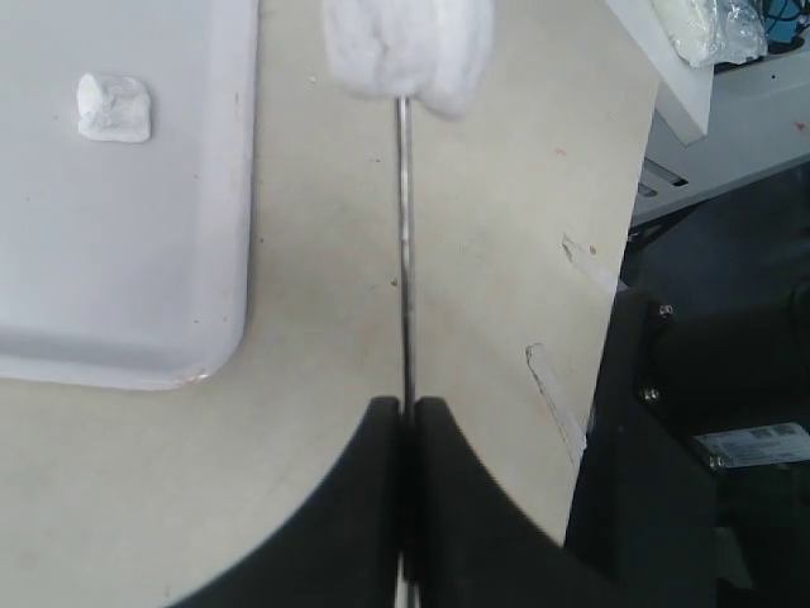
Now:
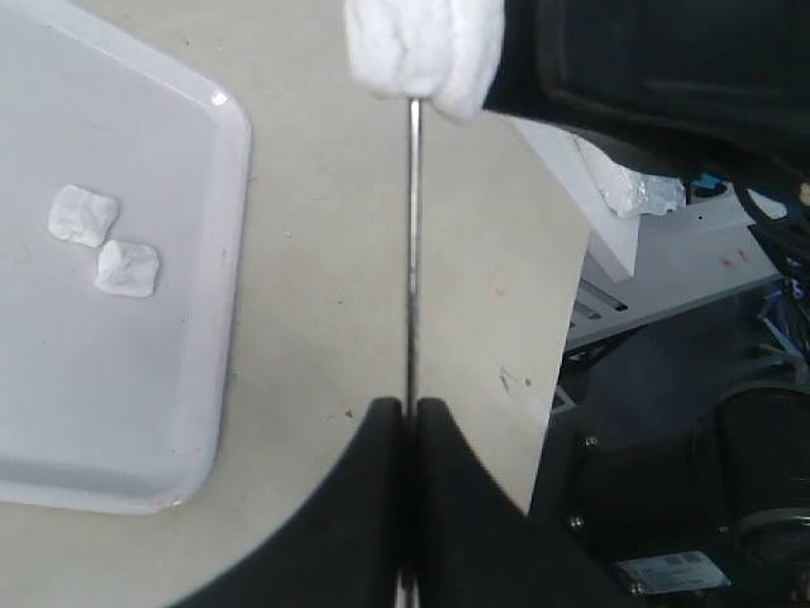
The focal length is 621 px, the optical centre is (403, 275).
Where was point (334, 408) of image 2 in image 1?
[378, 277]
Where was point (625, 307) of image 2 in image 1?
[685, 181]
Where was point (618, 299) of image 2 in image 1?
[677, 174]
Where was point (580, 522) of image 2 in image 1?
[655, 395]
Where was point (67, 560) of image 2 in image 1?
[80, 441]
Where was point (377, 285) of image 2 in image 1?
[420, 141]
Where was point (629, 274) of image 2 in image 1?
[702, 132]
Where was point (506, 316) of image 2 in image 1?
[567, 177]
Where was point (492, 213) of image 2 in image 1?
[549, 61]
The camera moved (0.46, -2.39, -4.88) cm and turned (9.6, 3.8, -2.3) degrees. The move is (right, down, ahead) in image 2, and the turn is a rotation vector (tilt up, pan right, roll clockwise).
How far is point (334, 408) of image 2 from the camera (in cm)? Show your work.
Match in image 1: (378, 277)
Lens distortion: small
With the camera's turn undone = (378, 277) rotated by (-9.6, -3.8, 2.3) degrees = (334, 381)
Shift in y = 381 - 408 = -27 px
Pixels from centre = 381 - 275 = 106 px
Depth = (focal length * move down - pixels from centre * move ahead) / shift = (621 * (-2.39) - 106 * (-4.88)) / (-27) = (-1484.19 - (-517.28)) / (-27) = -966.91 / (-27) = 35.8 cm
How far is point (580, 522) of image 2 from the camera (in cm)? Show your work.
Match in image 1: (655, 395)
Lens distortion: small
With the camera's turn undone = (655, 395) rotated by (-9.6, -3.8, 2.3) degrees = (612, 513)
Shift in x = 612 - 580 = 32 px
Pixels from centre = 612 - 403 = 209 px
Depth = (focal length * move right - pixels from centre * move ahead) / shift = (621 * 0.46 - 209 * (-4.88)) / 32 = (285.66 - (-1019.92)) / 32 = 1305.58 / 32 = 40.8 cm
